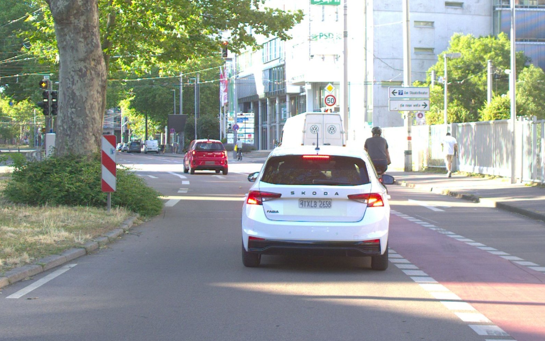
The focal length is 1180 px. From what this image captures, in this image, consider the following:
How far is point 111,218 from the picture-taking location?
19298mm

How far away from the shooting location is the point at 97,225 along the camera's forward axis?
17.9 m

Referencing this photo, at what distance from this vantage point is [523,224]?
74.3 ft

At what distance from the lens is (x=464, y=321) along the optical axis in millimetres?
10053

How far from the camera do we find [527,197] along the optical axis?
29.6m

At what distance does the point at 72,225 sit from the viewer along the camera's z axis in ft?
58.2

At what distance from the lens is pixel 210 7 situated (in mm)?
34235

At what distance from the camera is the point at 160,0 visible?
30667mm

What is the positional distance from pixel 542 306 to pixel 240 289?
2995 mm

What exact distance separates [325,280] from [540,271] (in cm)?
315

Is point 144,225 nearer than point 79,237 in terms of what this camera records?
No

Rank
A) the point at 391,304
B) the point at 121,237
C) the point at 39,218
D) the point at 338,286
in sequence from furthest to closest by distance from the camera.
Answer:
the point at 39,218, the point at 121,237, the point at 338,286, the point at 391,304

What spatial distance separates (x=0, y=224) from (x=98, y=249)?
354 cm

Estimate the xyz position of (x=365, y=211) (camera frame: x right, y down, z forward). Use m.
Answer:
(1.02, 0.44, 12.97)

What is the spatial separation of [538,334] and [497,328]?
0.41 m

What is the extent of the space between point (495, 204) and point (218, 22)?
9.31 meters

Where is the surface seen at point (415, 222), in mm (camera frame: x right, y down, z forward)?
(2682, 966, 22134)

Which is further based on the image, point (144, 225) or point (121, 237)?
point (144, 225)

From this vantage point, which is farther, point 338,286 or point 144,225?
point 144,225

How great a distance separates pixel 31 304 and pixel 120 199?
34.7 ft

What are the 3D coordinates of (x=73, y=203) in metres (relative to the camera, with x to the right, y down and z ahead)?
(-3.67, 0.61, 21.79)

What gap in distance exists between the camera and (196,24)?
28.9 m

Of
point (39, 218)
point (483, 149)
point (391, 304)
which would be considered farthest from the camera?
point (483, 149)
